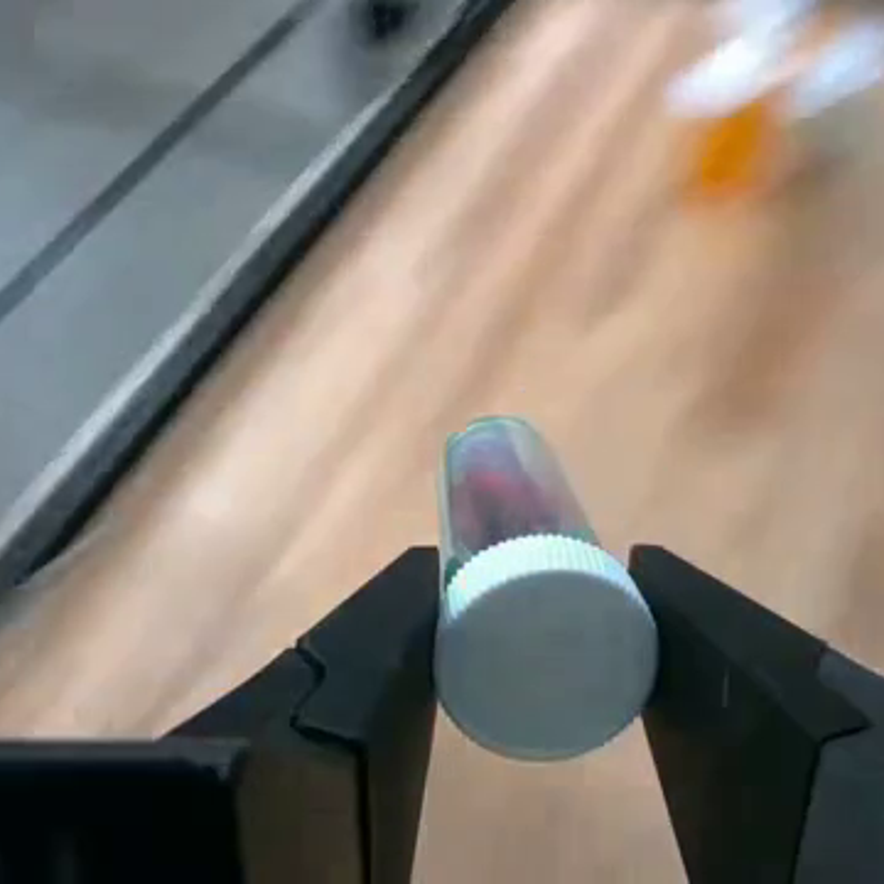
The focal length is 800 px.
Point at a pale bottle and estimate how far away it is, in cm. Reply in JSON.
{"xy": [524, 602], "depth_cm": 8.6}
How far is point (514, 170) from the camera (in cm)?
48.1
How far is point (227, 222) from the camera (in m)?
1.790
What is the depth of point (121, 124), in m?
2.008
